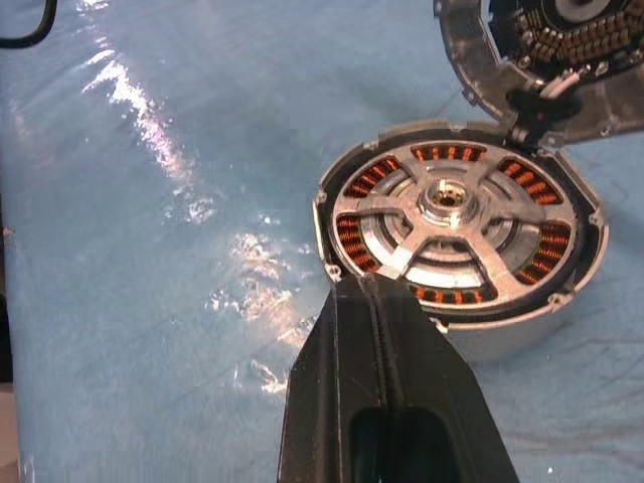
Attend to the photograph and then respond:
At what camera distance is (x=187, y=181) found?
0.230 m

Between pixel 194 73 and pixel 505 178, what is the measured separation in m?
0.259

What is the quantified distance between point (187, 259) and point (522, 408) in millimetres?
154

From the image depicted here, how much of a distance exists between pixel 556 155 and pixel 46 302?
0.240 meters

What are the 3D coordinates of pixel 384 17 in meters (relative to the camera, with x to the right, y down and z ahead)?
(0.056, -0.184, 0.322)

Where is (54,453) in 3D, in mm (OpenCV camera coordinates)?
(-100, 81, 150)

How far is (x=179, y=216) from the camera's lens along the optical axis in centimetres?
21.4

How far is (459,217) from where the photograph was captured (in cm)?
13.8

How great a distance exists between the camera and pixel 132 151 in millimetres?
260

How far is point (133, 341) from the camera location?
0.173 metres

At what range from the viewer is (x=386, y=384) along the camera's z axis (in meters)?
0.062

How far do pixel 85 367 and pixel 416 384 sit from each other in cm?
16.1

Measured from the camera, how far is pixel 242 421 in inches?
5.67

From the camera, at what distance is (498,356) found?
0.137 meters

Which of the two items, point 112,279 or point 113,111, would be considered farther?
point 113,111

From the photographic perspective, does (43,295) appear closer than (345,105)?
Yes

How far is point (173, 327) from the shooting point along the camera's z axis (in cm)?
17.3

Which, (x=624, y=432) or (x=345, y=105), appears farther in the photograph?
(x=345, y=105)

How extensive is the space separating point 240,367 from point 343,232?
68 millimetres

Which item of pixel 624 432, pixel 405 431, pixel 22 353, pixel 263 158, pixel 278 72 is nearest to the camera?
pixel 405 431

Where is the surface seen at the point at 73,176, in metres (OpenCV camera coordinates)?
(-0.158, -0.043, 0.256)

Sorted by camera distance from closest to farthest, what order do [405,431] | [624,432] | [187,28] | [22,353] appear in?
1. [405,431]
2. [624,432]
3. [22,353]
4. [187,28]

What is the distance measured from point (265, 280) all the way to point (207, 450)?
0.232ft
